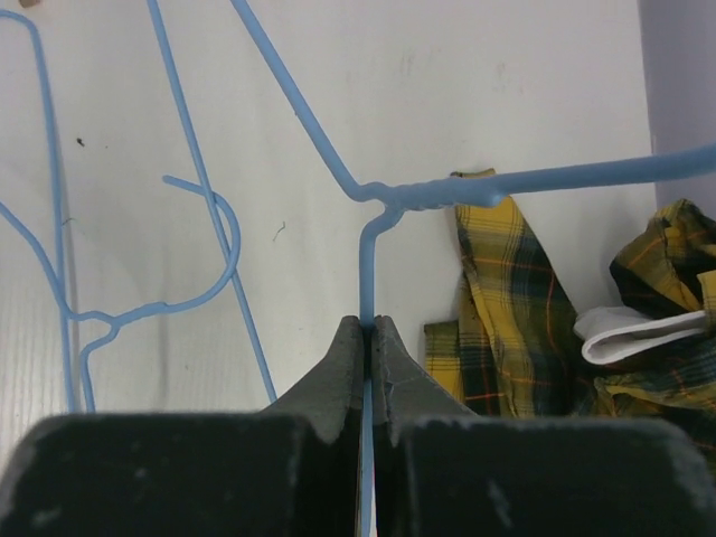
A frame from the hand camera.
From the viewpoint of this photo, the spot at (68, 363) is 12.0 inches away.
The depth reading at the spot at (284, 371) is 13.5 inches.
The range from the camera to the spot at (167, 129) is 13.4 inches.
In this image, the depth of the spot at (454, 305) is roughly 15.1 inches.
